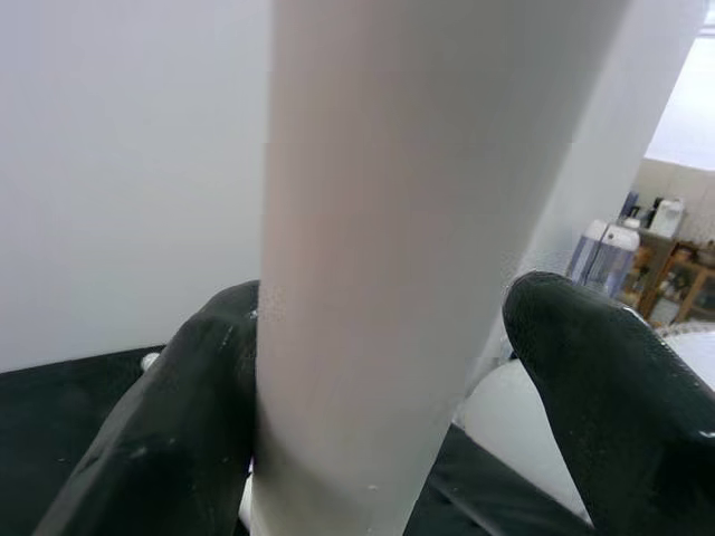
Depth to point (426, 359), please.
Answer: 0.059 meters
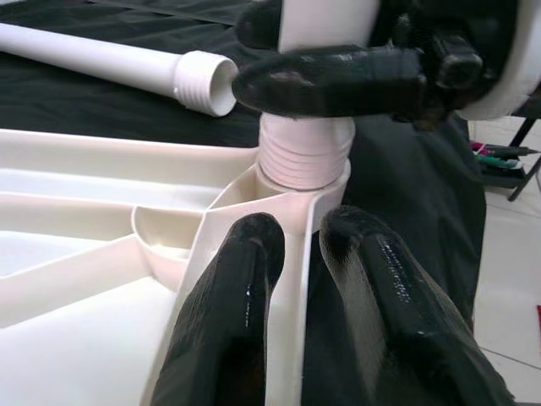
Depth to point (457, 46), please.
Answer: 0.101 meters
